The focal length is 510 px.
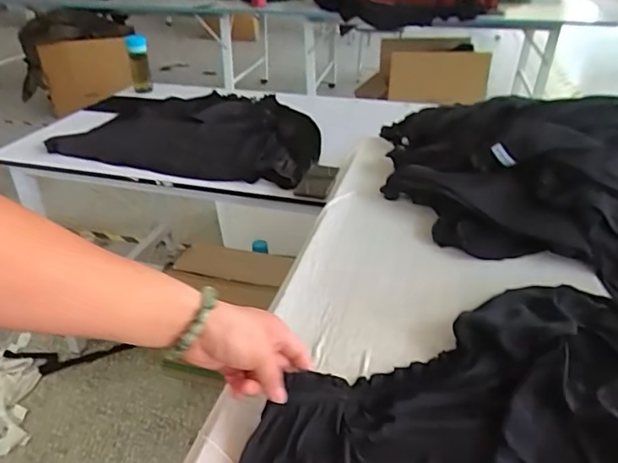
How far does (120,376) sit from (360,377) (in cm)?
141.3

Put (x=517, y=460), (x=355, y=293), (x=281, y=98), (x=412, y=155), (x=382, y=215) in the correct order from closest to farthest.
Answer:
1. (x=517, y=460)
2. (x=355, y=293)
3. (x=382, y=215)
4. (x=412, y=155)
5. (x=281, y=98)

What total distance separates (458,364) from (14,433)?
1.53m

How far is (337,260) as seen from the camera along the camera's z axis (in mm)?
818

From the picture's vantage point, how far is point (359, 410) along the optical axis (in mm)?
542

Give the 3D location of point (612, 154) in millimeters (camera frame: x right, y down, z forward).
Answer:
(479, -122, 807)

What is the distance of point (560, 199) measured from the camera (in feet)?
2.58

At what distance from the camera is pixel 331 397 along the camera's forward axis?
1.748ft

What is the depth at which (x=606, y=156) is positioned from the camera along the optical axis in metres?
0.80

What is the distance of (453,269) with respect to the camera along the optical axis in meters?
0.77

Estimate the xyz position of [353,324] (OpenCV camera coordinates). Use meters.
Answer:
(0.058, 0.122, 0.667)

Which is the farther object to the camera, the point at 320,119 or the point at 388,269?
the point at 320,119

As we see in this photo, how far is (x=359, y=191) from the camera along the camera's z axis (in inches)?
38.74

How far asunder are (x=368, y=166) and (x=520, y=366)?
575mm

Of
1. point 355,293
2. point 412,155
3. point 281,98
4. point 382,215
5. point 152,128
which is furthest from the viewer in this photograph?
point 281,98

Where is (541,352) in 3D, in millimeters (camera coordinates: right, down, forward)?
(264, 137, 580)

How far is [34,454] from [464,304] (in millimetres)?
1428

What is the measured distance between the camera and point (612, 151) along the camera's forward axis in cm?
80.8

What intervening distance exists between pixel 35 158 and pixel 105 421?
0.84 metres

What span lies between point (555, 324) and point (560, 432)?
140 mm

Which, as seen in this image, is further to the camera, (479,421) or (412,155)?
(412,155)

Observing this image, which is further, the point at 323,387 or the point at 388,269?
the point at 388,269

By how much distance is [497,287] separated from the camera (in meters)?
0.72
